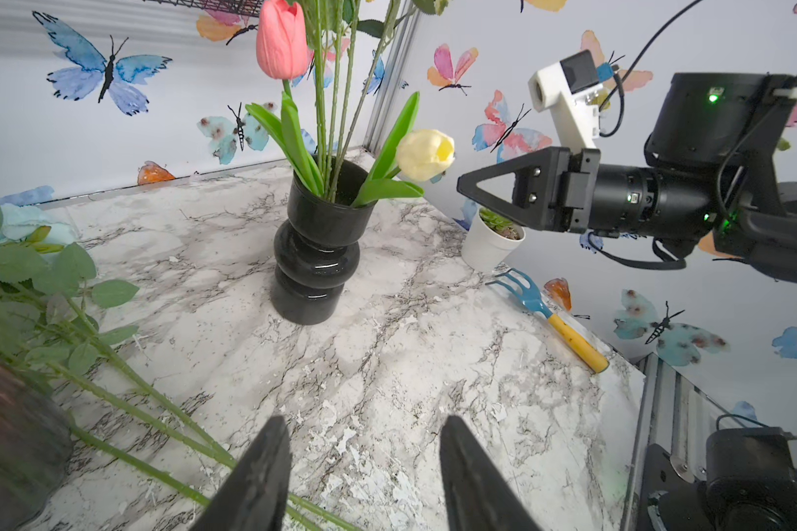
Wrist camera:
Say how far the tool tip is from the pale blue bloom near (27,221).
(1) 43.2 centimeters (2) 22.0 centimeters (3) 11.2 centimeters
(1) 43.2 centimeters
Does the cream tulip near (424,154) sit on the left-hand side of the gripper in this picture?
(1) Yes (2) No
(2) No
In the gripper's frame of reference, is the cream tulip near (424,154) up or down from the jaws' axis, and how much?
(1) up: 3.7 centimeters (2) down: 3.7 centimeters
(1) up: 3.7 centimeters
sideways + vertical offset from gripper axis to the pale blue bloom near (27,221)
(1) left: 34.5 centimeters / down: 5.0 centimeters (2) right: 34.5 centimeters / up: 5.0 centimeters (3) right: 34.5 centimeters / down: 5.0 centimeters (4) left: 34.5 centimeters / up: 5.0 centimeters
(1) left: 34.5 centimeters / down: 5.0 centimeters
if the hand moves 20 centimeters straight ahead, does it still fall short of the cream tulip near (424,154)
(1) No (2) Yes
(1) No
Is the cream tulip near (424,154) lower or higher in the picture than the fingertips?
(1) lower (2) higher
(2) higher
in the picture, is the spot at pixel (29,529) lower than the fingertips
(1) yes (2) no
(1) yes
